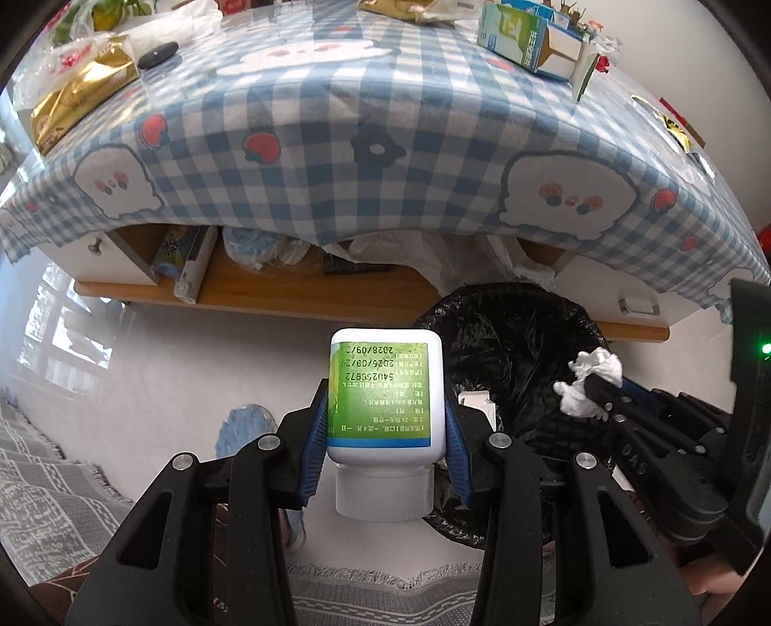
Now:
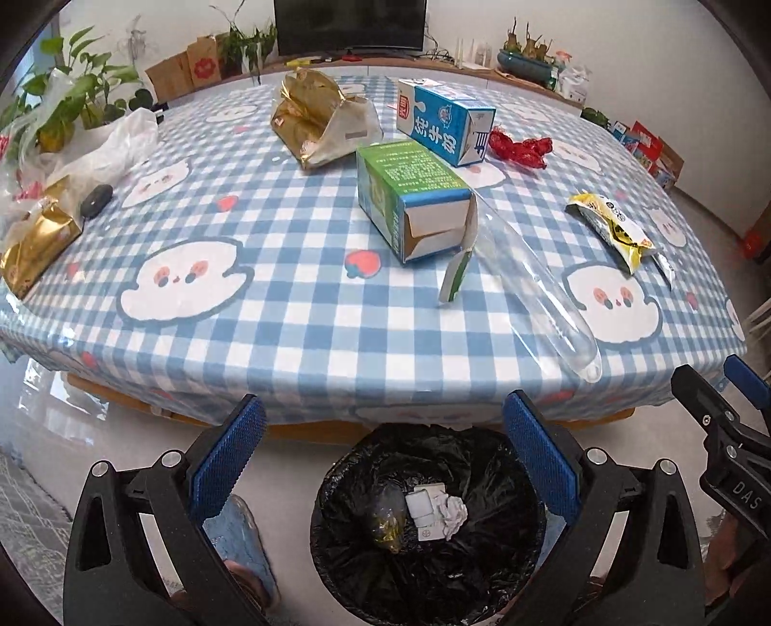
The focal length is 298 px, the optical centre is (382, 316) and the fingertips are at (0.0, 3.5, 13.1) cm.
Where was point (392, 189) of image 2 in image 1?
[531, 15]
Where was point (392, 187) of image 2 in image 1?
[530, 14]
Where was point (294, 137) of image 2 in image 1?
[395, 8]
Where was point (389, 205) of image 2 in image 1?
[526, 28]
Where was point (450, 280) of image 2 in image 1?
[577, 89]
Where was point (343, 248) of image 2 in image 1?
[480, 56]
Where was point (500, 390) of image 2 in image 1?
[635, 163]
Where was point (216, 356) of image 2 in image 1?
[378, 74]
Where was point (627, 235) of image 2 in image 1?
[677, 127]
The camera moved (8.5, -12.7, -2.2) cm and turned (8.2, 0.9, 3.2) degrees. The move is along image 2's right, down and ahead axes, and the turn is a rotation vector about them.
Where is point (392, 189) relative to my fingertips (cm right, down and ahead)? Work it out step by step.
In image 1: (531, 15)
Lens distortion: too large to triangulate
Estimated depth ~ 15.1 cm
Right of the camera ~ 0.5 cm
Down from the camera ~ -6.9 cm
From the fingertips = (right, down, depth) - fingertips = (0.5, -6.9, 15.1) - (0.0, 3.5, 13.1) = (0.5, -10.4, 2.0) cm
Between the fingers? no
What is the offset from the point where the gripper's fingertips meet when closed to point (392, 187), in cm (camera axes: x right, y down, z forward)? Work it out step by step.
In image 1: (530, 14)
Lens distortion: too large to triangulate
Estimated depth ~ 15.1 cm
Right of the camera ~ 0.5 cm
Down from the camera ~ -7.0 cm
From the fingertips = (right, down, depth) - fingertips = (0.5, -7.0, 15.1) - (0.0, 3.5, 13.1) = (0.5, -10.5, 2.0) cm
Between the fingers? no
